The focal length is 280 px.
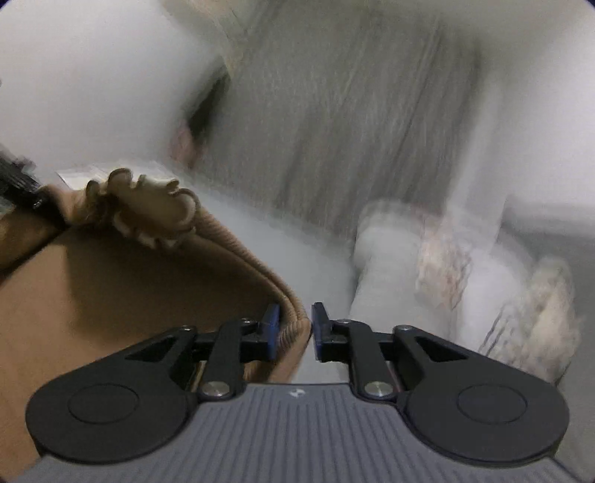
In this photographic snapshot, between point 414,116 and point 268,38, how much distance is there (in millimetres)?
1427

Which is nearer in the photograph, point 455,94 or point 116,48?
point 116,48

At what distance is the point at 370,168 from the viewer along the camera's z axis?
2008 mm

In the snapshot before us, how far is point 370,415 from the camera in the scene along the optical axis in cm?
4.9

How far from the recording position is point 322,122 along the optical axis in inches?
79.40

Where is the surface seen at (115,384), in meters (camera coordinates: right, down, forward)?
(-0.044, 0.034, 0.050)

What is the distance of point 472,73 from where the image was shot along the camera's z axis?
1.67 metres

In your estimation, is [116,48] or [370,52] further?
[370,52]

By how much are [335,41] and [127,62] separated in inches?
64.93

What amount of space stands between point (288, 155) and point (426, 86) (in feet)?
4.19

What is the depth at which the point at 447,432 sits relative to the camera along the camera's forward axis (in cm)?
3.9

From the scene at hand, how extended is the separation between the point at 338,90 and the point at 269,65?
636mm

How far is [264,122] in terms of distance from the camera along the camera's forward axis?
209.4 cm

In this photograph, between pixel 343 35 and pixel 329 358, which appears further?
pixel 343 35

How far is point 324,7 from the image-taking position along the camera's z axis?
1.84 meters

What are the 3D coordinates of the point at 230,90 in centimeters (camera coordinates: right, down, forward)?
(-58.9, -131.7, 207.6)

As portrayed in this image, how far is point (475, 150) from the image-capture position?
1732mm

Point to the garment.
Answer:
(123, 282)
